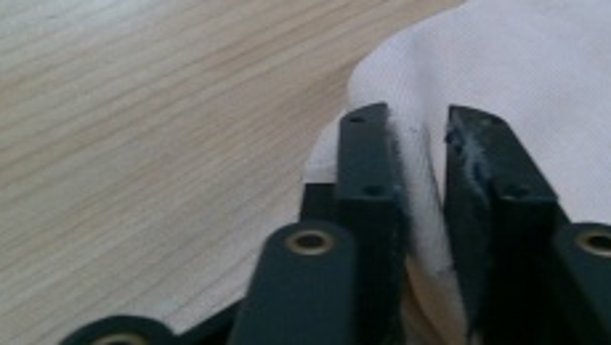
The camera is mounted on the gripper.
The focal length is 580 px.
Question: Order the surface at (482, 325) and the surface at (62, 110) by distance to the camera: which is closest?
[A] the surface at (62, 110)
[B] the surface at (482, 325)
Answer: B

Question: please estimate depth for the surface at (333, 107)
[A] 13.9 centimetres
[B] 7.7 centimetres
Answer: A

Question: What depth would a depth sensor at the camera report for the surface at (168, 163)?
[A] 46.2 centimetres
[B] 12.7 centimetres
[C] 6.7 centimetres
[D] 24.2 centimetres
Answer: B

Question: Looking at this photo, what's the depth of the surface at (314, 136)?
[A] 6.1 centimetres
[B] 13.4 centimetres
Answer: B

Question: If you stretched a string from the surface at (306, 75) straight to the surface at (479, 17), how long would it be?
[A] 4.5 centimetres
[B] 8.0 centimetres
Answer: A

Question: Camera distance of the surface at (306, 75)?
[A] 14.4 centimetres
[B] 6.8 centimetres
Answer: A

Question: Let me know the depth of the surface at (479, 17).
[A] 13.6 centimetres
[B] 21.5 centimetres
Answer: A

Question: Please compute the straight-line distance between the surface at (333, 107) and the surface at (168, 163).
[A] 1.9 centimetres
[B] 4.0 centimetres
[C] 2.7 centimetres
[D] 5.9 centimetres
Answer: B

